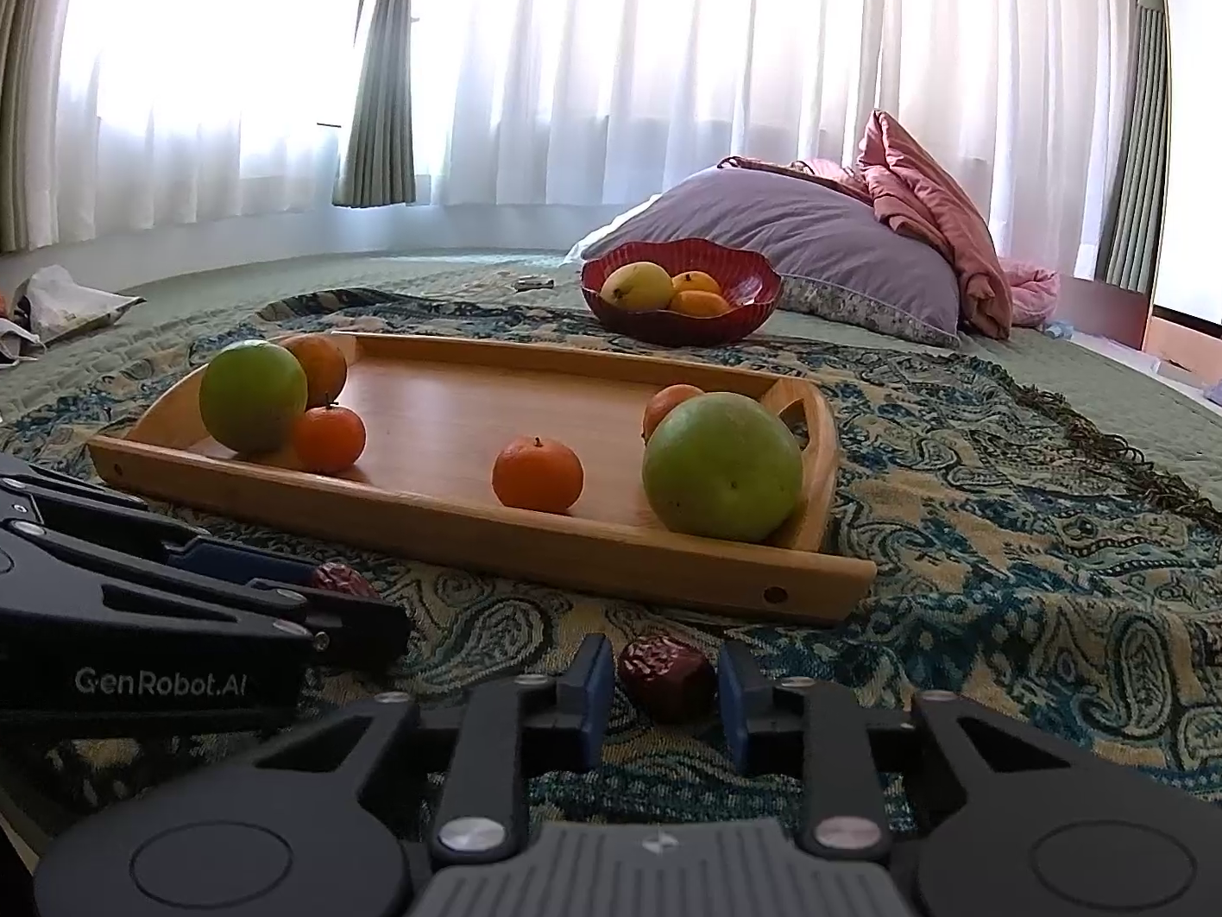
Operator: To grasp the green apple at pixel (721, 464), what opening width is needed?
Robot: 2.1 in
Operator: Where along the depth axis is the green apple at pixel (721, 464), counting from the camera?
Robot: 8.2 in
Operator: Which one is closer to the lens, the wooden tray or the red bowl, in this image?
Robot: the wooden tray
